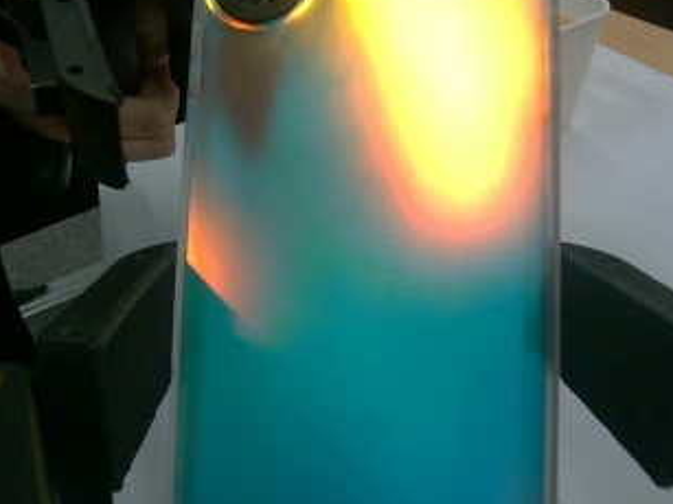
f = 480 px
[request] Give me the depth of the spot at x=549, y=375.
[reply] 8.1 centimeters
[request] How far into the scene is the spot at x=516, y=310, counting from the camera?
[reply] 8.0 centimeters
[request] the depth at the spot at x=137, y=244?
[reply] 38.5 centimeters
[request] The spot at x=549, y=375 is how far from the spot at x=329, y=90?
[reply] 6.1 centimeters
[request] Quick one: the spot at x=669, y=386 or the spot at x=132, y=106, which is farther out from the camera?
[reply] The spot at x=132, y=106
[request] Let me check the distance from the spot at x=516, y=310 to the spot at x=468, y=342.
[reply] 1.0 centimeters
[request] Is the spot at x=468, y=342 out past 5 centimeters from the camera? Write 1 for yes and 0 for no.
[reply] 1
[request] Give the depth of the spot at x=329, y=90 relative to the camera.
[reply] 8.2 centimeters
